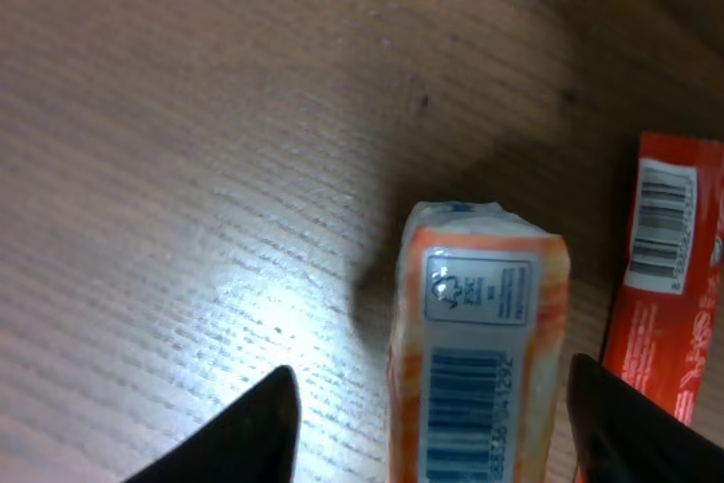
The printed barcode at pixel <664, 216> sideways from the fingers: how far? right: 61 mm
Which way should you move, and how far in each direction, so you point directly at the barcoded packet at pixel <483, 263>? right: 10 mm and up: 37 mm
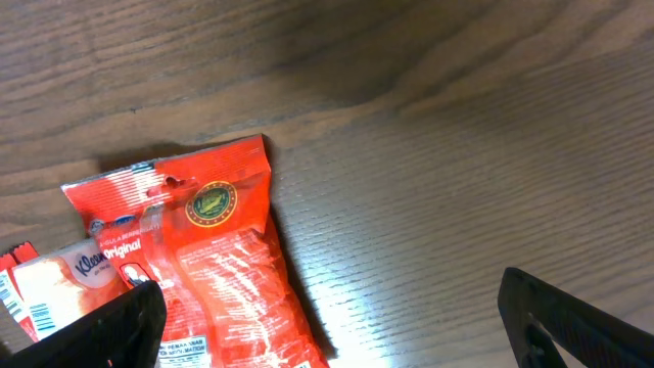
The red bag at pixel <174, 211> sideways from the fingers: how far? left: 83 mm
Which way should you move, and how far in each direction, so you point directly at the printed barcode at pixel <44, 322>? left: 137 mm and down: 58 mm
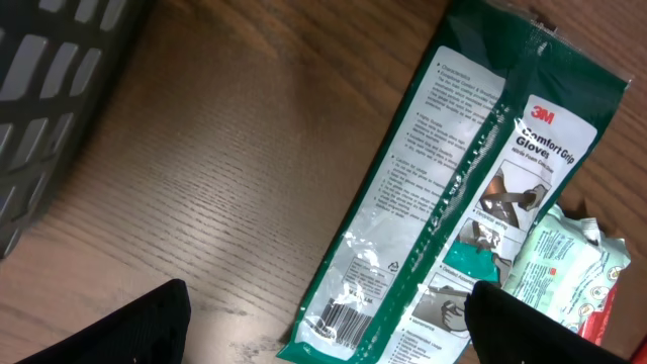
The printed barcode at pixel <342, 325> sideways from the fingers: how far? right: 13 mm
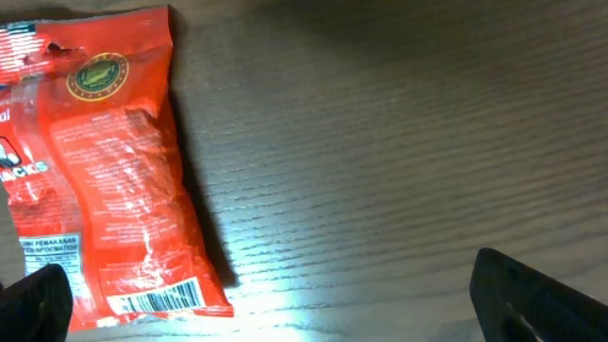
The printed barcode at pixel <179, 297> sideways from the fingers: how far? left: 40 mm
